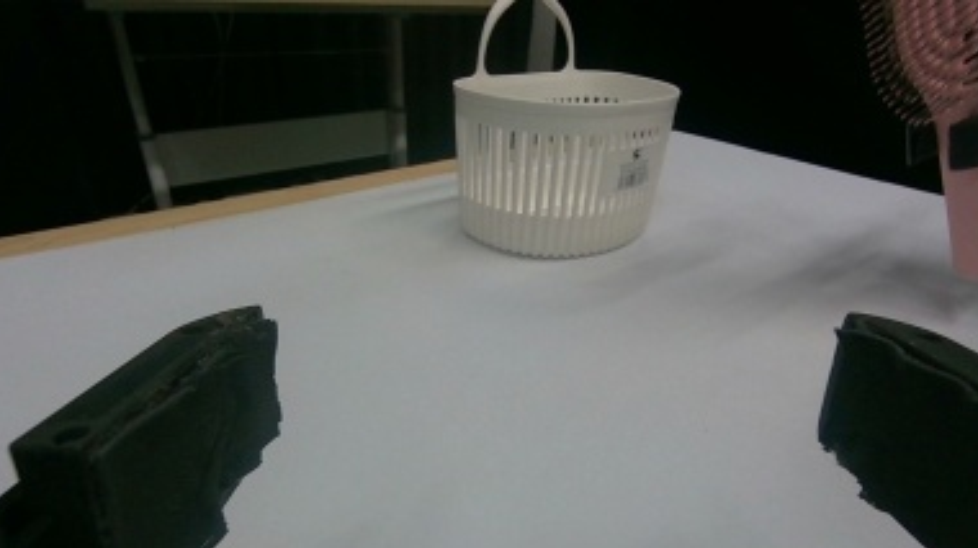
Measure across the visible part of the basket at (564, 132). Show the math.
True size ~ 14.1 cm
Edges: (456, 108), (663, 158)
Size in the image = sqrt((663 - 456)**2 + (158 - 108)**2) = 213 px
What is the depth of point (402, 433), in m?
0.226
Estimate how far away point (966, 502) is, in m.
0.067
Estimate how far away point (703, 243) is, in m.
0.414
